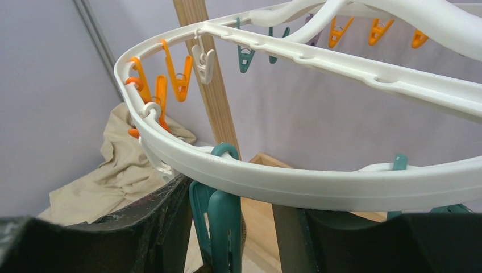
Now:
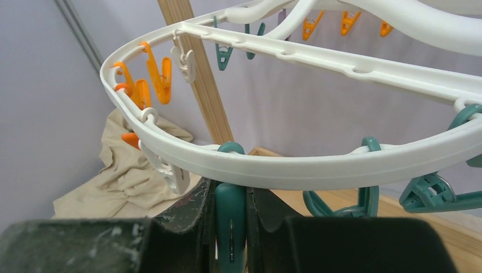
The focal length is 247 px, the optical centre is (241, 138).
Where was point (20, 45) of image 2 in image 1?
[30, 32]
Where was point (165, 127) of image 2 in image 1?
[170, 126]
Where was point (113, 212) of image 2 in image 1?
[109, 209]
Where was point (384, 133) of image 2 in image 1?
[395, 149]
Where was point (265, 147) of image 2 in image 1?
[268, 154]
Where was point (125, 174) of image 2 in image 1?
[125, 171]
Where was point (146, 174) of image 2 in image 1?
[145, 172]
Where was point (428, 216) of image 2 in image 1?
hidden
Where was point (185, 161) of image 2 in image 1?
moved
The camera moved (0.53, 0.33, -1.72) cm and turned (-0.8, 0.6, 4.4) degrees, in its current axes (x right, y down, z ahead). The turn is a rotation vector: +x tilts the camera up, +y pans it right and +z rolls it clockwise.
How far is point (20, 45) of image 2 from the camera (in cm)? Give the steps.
Match in image 1: (30, 32)
Lens distortion: small
Without the rotation = (30, 32) rotated by (0.8, -0.6, -4.4) degrees = (16, 44)
Disparity in x = 16 − 20 = -4 px, too small to triangulate
Depth by eye ≈ 63.3 cm
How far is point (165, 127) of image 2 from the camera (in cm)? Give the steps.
Match in image 1: (170, 126)
Lens distortion: small
Without the rotation = (170, 126) rotated by (0.8, -0.6, -4.4) degrees = (166, 128)
Disparity in x = 166 − 165 = 1 px, too small to triangulate
Depth by eye ≈ 77.4 cm
